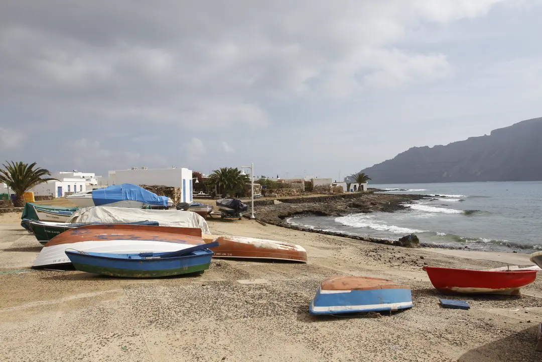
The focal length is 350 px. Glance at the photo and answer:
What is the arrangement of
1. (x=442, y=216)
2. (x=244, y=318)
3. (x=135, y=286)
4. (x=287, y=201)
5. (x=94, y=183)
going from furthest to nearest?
(x=94, y=183) > (x=287, y=201) > (x=442, y=216) > (x=135, y=286) > (x=244, y=318)

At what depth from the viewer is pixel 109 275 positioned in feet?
23.8

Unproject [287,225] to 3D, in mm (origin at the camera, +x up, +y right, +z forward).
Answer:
(-3124, 1147, 24688)

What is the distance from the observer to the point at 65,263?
7.91 meters

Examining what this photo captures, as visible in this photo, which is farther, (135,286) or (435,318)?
(135,286)

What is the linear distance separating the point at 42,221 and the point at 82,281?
671 centimetres

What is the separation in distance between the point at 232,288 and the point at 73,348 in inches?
124

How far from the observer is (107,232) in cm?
907

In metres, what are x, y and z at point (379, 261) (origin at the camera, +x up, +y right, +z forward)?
(-2.87, 3.90, 12.59)

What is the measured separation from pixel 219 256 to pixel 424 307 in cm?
600

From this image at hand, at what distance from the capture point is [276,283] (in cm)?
755

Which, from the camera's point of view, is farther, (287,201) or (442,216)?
(287,201)

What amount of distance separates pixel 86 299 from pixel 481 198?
8111 centimetres

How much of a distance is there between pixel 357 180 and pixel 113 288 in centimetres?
6916

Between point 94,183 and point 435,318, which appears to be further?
point 94,183

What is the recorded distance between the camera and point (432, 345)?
445 cm

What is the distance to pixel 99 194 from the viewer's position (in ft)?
53.0

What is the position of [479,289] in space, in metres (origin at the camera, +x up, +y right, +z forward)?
(-2.19, 4.20, 7.07)

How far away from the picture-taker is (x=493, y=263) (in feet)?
44.5

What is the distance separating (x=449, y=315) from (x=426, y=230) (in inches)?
852

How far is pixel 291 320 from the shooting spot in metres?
5.24

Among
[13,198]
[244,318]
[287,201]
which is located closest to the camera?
[244,318]

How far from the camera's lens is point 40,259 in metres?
8.05
